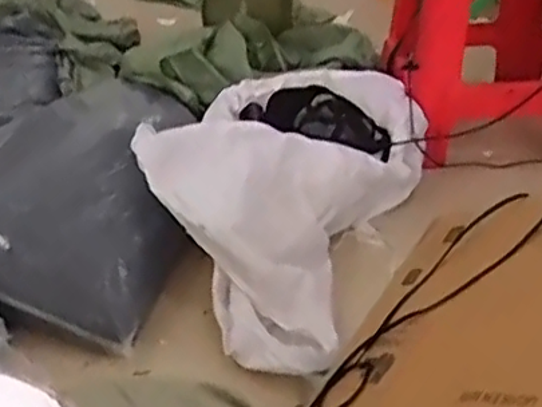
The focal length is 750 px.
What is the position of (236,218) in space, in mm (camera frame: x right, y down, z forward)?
(-57, 25, 1223)

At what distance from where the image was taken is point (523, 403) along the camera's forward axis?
24.80 inches

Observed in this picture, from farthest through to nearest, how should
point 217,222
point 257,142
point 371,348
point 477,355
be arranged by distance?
1. point 257,142
2. point 217,222
3. point 371,348
4. point 477,355

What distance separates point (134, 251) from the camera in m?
1.20

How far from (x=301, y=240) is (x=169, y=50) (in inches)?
21.85

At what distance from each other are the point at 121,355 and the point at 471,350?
0.55 meters

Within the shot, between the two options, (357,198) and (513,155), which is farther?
(513,155)

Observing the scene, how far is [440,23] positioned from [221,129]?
49.4 centimetres

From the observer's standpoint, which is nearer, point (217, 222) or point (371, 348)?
point (371, 348)

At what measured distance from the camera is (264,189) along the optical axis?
1.26 m

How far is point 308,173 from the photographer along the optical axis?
1308 mm

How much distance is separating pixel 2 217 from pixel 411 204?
767mm

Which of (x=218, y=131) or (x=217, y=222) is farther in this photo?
(x=218, y=131)

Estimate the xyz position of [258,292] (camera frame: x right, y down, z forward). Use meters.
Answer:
(-0.018, 0.135, 1.136)

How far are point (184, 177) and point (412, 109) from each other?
1.705 ft

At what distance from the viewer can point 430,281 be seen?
923 mm

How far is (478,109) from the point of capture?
154.7 cm

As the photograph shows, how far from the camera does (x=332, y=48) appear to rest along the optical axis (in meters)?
1.84

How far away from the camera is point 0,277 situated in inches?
45.76

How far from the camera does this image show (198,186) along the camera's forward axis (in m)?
1.24

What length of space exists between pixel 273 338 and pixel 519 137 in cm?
79.5

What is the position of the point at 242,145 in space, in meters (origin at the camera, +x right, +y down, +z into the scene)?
(-0.049, -0.102, 1.316)

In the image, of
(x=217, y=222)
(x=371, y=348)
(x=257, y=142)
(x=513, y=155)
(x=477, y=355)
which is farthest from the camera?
(x=513, y=155)
